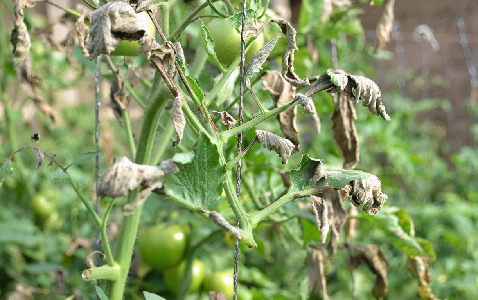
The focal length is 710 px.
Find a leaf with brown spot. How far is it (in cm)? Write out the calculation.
Location: (281, 99)
Opposite edges: (272, 71), (298, 150)
Size in the image = √((298 - 272)² + (150 - 71)²) = 83 px
Physical size ≈ 10.3 cm
Distance = focal length × physical size / size in the image = 710 × 10.3 / 83 = 88.1 cm
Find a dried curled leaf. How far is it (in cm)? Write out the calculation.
Location: (352, 90)
Opposite edges: (318, 77), (389, 116)
Size in the image = √((389 - 318)² + (116 - 77)²) = 81 px
Physical size ≈ 8.0 cm
Distance = focal length × physical size / size in the image = 710 × 8.0 / 81 = 70.1 cm
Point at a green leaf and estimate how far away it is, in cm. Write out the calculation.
Location: (198, 176)
Opposite edges: (184, 198), (216, 147)
Size in the image = √((216 - 184)² + (198 - 147)²) = 60 px
Physical size ≈ 5.8 cm
Distance = focal length × physical size / size in the image = 710 × 5.8 / 60 = 68.6 cm
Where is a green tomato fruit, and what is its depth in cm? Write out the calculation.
Location: (230, 41)
Opposite edges: (207, 28), (253, 54)
Size in the image = √((253 - 207)² + (54 - 28)²) = 53 px
Physical size ≈ 5.7 cm
Distance = focal length × physical size / size in the image = 710 × 5.7 / 53 = 76.4 cm
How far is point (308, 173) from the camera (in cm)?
72.5
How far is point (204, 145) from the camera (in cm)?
67.9
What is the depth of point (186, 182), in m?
0.686
